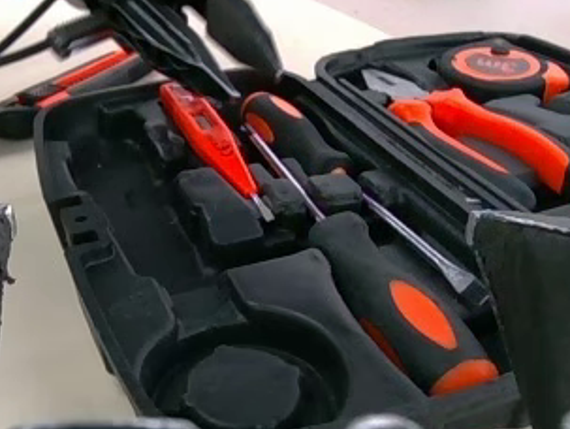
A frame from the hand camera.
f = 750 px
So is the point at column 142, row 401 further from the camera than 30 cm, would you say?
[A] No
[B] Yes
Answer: [A]
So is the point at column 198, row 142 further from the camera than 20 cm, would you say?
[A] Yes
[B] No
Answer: [A]
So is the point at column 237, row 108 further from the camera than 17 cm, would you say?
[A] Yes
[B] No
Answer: [A]
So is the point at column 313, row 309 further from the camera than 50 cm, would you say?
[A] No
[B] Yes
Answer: [A]
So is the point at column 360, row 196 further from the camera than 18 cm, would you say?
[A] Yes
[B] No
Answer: [A]
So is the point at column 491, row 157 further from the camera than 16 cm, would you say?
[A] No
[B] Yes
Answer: [B]
